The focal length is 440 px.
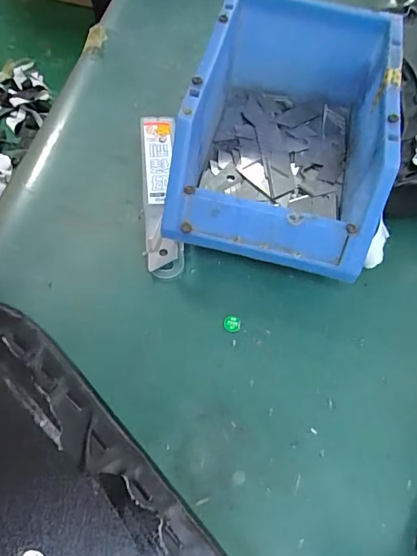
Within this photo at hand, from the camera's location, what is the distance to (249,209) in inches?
9.56

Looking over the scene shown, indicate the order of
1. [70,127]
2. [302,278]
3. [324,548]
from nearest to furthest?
[324,548], [302,278], [70,127]

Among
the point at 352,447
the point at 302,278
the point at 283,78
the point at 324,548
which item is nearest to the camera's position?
the point at 324,548

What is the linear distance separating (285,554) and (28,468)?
123 mm

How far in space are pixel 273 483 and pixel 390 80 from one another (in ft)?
0.76

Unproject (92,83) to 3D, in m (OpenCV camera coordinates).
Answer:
(-0.089, -0.150, 0.337)

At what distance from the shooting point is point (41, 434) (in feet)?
0.58

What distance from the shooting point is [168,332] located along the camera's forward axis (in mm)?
251

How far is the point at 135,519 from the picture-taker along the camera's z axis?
16.4 centimetres

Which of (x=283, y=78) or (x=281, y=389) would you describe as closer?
(x=281, y=389)

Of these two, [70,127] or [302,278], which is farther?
[70,127]

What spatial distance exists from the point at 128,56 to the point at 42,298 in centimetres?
22.1

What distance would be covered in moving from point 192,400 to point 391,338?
0.12 m

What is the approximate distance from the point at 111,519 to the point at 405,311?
20.4cm

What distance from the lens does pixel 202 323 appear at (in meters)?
0.25

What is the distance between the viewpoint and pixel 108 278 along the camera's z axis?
0.27 meters

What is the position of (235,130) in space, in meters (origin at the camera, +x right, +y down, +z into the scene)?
(0.020, -0.109, 0.320)

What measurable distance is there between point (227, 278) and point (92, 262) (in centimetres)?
8.5

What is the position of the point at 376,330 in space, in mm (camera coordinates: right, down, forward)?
(102, 31, 262)

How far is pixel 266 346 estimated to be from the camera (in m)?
0.25

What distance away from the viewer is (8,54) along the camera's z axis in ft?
4.69

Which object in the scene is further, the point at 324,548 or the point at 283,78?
the point at 283,78

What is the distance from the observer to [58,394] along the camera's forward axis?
18.4 centimetres
